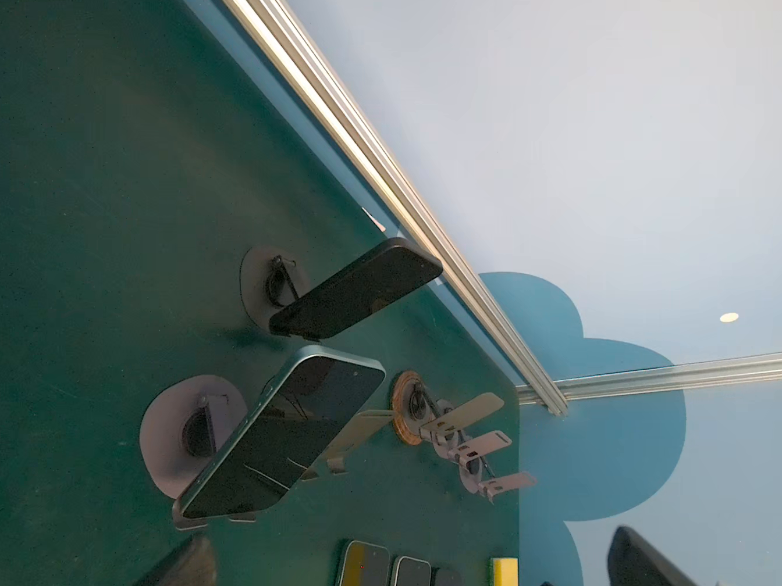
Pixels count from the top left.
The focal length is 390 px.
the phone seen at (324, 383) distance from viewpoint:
0.225 m
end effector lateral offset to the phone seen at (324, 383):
left: 0.047 m
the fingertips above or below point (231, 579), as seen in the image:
above
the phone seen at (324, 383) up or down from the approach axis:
down
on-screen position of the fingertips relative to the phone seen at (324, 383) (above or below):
below
